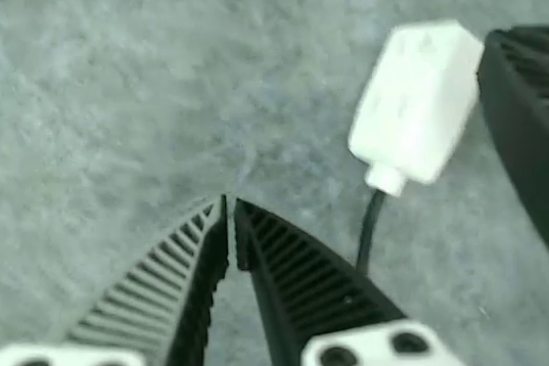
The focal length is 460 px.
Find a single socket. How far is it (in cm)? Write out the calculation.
Location: (417, 103)
Edges: (379, 188), (453, 21)
Size in the image = √((453 - 379)² + (188 - 21)²) = 183 px
True size ≈ 6.1 cm
Depth = focal length · true size / size in the image = 460 · 6.1 / 183 = 15.3 cm
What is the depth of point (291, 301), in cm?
8.8
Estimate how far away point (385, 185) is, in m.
0.160
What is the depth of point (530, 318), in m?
0.177
